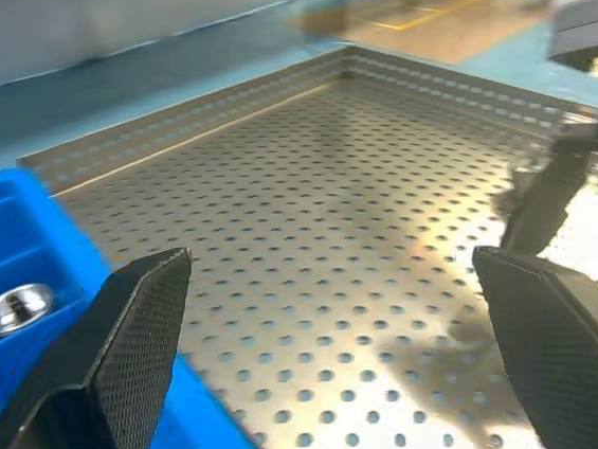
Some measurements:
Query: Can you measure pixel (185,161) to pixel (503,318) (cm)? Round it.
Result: 34
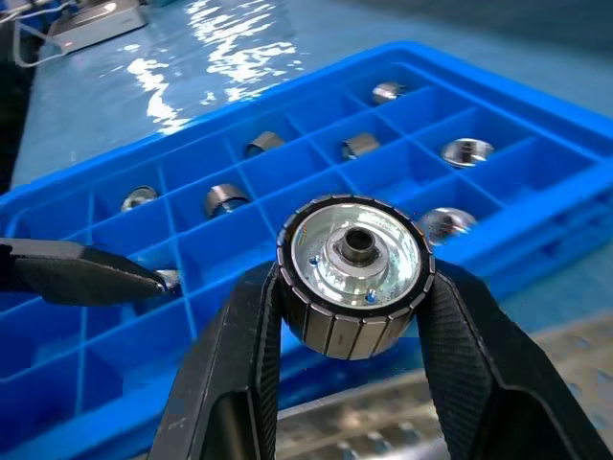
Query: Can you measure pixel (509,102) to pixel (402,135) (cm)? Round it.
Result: 7
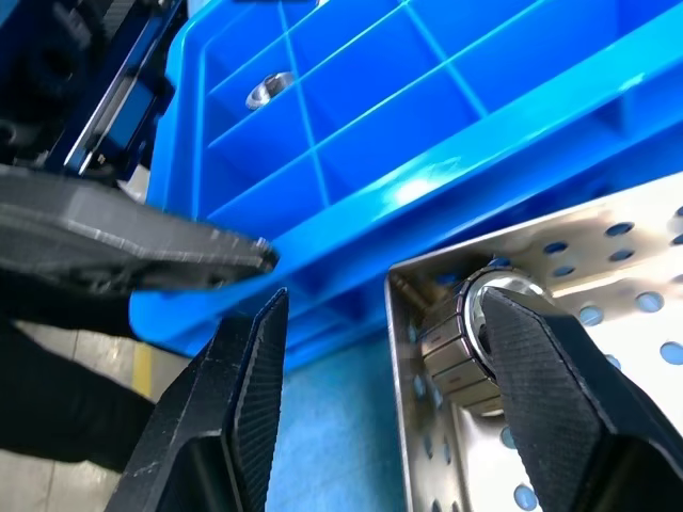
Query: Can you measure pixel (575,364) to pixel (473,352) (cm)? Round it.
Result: 5
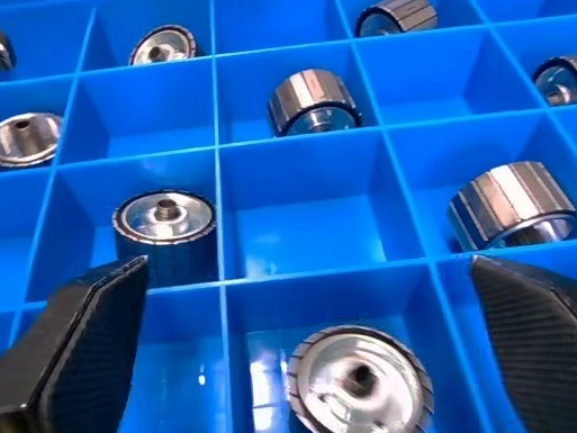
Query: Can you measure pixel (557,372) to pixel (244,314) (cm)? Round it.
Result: 8
